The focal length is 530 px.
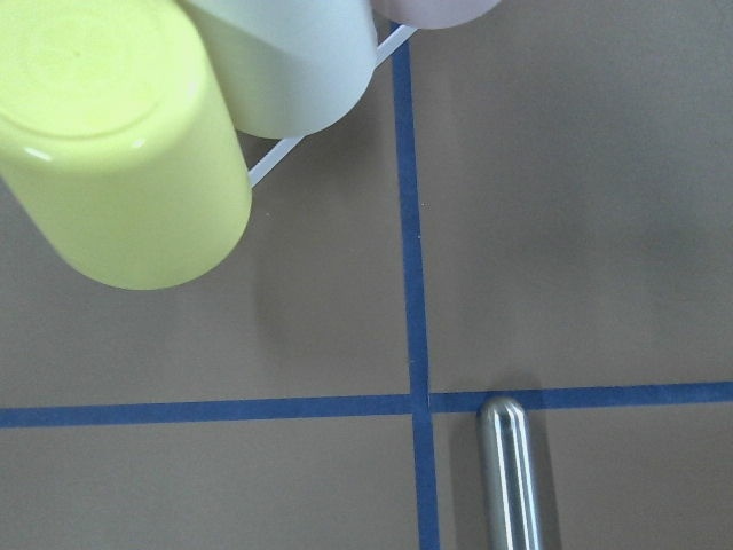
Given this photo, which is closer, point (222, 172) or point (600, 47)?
point (222, 172)

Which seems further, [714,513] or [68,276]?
[68,276]

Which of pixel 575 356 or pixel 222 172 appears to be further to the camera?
pixel 575 356

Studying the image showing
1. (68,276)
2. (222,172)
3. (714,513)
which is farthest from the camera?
(68,276)

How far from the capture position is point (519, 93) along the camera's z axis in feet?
0.922

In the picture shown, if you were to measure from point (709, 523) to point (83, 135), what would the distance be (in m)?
0.304

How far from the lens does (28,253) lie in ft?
0.933

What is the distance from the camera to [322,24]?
15.8cm

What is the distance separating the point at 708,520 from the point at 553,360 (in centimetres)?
10.4

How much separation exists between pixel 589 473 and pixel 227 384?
184 mm

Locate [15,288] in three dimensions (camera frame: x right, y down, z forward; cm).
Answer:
(-18.7, 0.5, 28.3)

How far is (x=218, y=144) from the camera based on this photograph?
160 mm

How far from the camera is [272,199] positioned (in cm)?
28.1

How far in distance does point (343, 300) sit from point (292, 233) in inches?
1.75

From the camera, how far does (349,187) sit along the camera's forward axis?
0.918ft

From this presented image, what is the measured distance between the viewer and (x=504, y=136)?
279 millimetres

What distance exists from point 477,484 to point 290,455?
93mm

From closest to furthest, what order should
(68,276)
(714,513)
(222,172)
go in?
(222,172) < (714,513) < (68,276)

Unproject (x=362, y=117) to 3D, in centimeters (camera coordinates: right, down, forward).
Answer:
(-0.2, -8.6, 28.4)

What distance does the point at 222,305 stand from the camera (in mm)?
276

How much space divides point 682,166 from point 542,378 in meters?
0.131

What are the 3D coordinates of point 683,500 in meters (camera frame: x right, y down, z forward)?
(0.152, 0.107, 0.254)

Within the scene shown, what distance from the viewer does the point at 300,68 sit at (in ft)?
0.548
